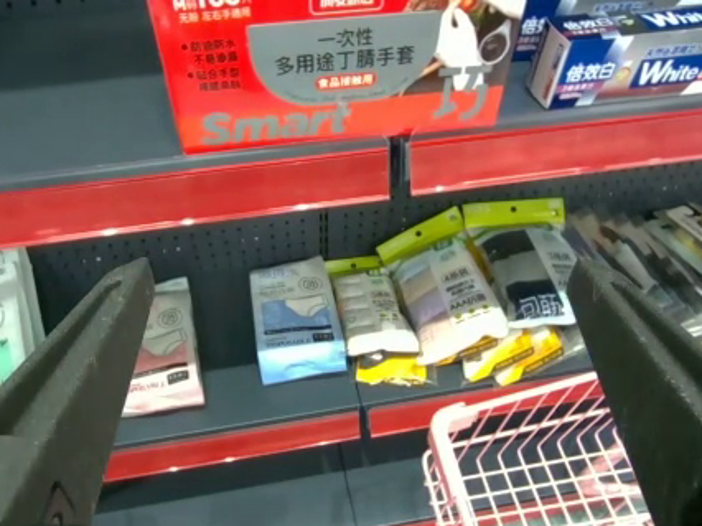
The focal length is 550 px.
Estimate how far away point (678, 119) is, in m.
0.43
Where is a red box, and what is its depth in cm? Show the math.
Position in the image: (294, 71)
Edge pixels: (167, 76), (506, 76)
Span in the image = 506 − 167 = 339 px
Real span ≈ 22.4 cm
Distance = focal length × real span / span in the image = 550 × 22.4 / 339 = 36.3 cm
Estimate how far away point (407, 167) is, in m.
0.40
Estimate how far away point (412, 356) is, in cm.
74.3
